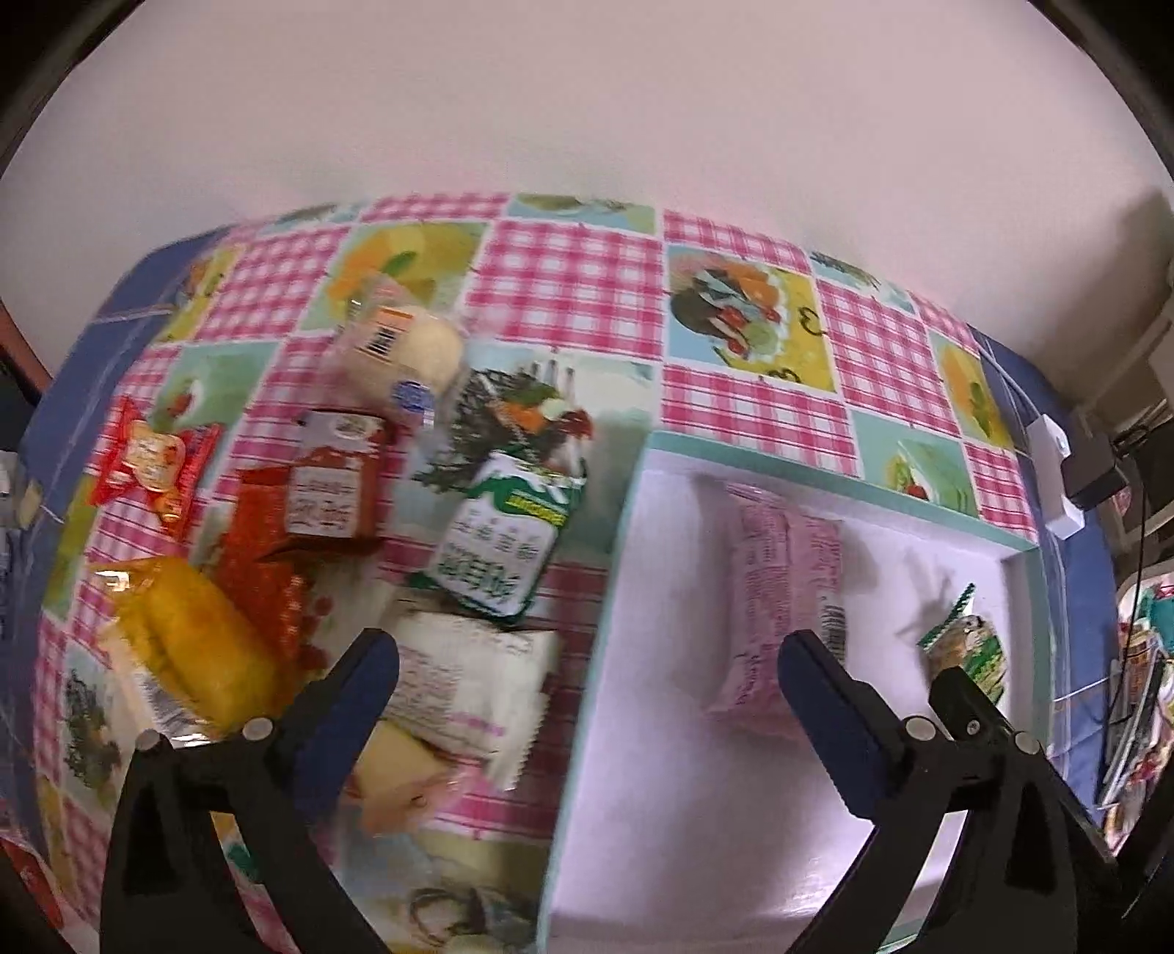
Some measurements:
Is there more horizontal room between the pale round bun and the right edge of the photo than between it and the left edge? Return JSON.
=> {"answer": "yes"}
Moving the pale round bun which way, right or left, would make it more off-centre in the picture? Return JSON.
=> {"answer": "left"}
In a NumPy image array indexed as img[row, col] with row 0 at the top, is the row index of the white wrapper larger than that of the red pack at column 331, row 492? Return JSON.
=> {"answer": "yes"}
